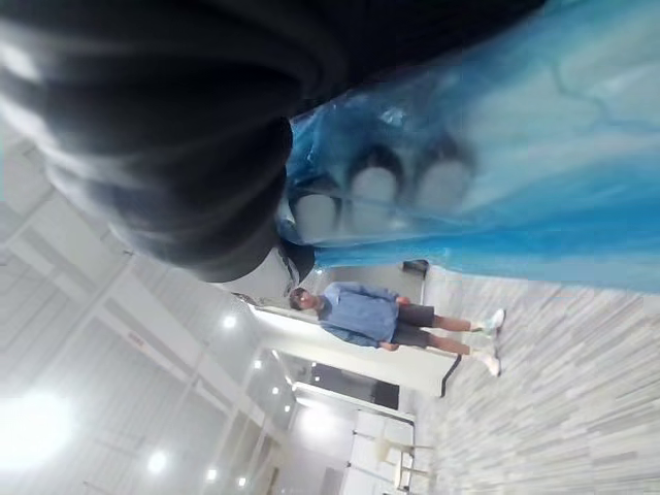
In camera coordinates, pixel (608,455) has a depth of 109.5cm.
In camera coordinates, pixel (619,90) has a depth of 4.5cm.
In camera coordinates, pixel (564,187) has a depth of 6.6cm.
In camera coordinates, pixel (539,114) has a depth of 6.1cm.
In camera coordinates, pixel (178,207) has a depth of 5.6cm.
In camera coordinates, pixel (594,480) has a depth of 114.1cm.
